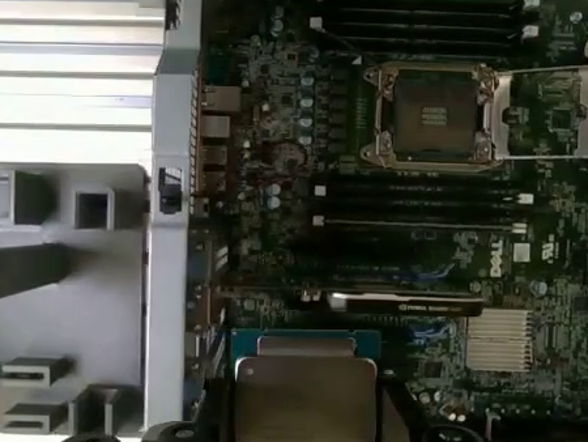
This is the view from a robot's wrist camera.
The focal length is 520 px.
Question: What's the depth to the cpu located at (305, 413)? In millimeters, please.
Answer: Roughly 155 mm from the viewpoint.

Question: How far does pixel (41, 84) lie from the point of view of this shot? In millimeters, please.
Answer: Around 386 mm.

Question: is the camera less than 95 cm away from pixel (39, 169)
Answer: Yes.

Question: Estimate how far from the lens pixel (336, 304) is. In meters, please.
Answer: It's about 0.309 m away.

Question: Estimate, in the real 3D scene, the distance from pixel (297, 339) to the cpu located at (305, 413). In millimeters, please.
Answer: It's about 22 mm.

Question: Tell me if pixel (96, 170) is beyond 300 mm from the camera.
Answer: Yes.

